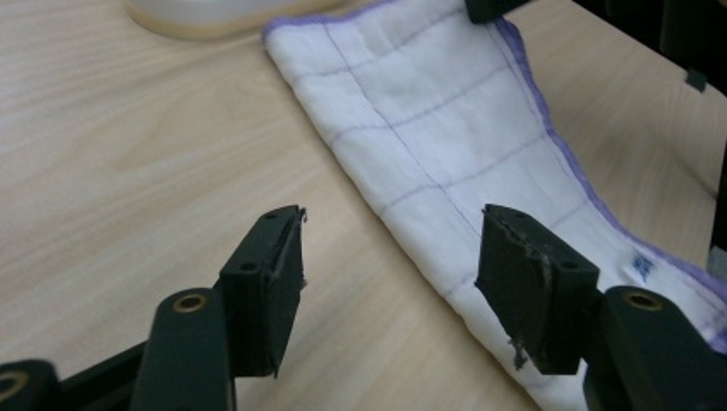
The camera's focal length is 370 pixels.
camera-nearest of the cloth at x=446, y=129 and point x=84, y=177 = point x=84, y=177
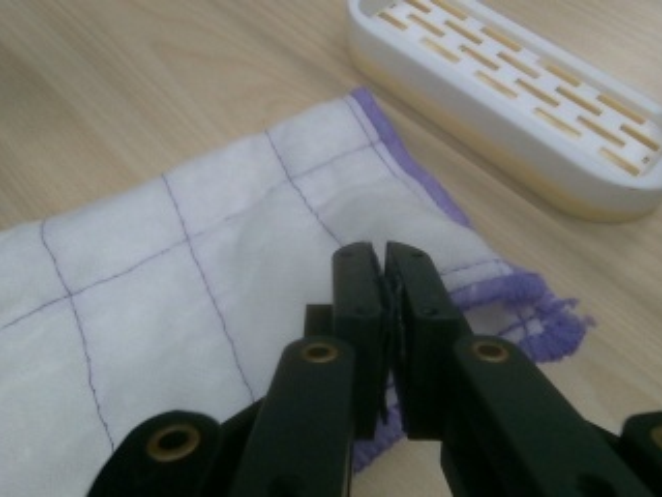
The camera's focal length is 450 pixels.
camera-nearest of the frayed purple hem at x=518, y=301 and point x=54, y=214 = the frayed purple hem at x=518, y=301
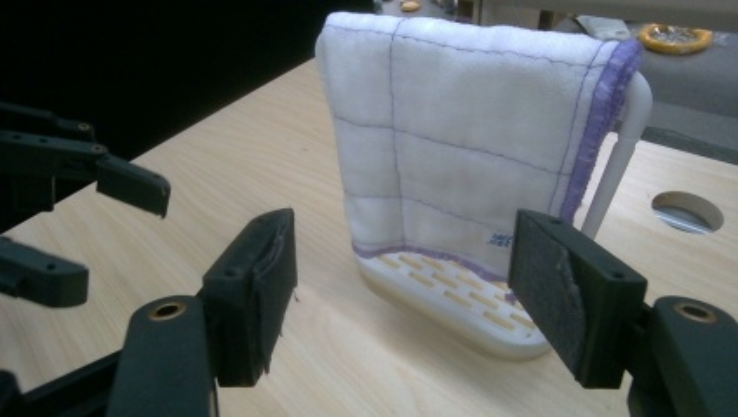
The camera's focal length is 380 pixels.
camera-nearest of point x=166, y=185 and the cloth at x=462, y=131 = the cloth at x=462, y=131
